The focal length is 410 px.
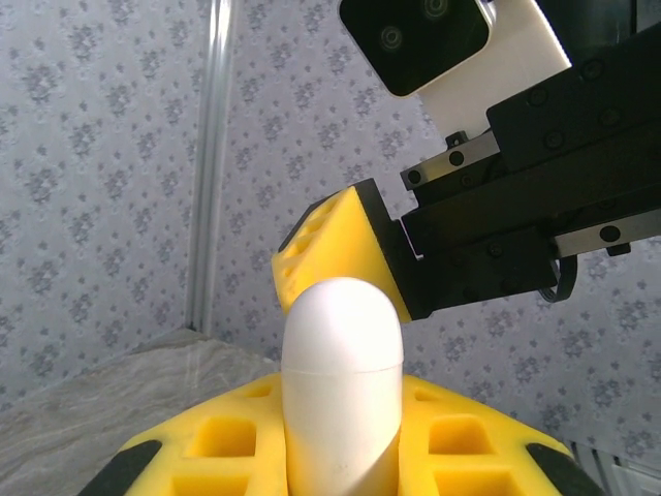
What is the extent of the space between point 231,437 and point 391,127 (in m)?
0.69

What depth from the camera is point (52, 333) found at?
59.8cm

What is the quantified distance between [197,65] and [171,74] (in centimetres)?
6.8

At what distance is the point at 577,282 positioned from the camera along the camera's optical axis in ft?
2.05

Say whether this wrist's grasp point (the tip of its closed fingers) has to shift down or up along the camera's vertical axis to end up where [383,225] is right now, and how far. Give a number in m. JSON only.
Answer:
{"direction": "up", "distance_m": 0.043}

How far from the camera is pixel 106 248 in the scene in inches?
25.75

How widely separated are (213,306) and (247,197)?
0.853 feet

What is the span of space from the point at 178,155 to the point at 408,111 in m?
0.43

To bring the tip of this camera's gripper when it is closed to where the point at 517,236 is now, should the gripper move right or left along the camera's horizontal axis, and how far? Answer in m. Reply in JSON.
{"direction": "right", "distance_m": 0.058}

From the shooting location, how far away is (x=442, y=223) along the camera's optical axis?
5.42 inches

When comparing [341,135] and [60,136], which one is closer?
[60,136]

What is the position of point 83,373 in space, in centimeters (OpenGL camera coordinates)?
(-39.2, -20.0, -64.2)

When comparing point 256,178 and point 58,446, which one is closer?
point 58,446

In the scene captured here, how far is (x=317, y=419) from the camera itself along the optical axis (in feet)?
0.22

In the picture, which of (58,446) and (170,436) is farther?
(58,446)

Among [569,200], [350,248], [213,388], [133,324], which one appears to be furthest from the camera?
[133,324]

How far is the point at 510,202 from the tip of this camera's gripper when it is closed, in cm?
7.9

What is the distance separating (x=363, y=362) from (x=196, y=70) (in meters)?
0.80

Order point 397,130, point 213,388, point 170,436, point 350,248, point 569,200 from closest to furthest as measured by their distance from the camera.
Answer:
point 170,436 < point 569,200 < point 350,248 < point 213,388 < point 397,130

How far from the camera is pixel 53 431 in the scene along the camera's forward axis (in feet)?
1.67

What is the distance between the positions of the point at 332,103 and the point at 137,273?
465mm

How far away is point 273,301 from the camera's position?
2.759 feet

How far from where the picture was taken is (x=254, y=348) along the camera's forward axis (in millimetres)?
877

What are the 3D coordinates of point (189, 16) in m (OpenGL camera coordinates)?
(-0.242, 0.404, -0.699)

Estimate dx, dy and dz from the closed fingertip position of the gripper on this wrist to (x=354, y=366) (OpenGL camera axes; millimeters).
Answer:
(2, 15, 26)

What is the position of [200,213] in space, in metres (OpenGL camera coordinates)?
(-0.264, 0.072, -0.838)

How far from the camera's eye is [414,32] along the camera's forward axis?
0.388 ft
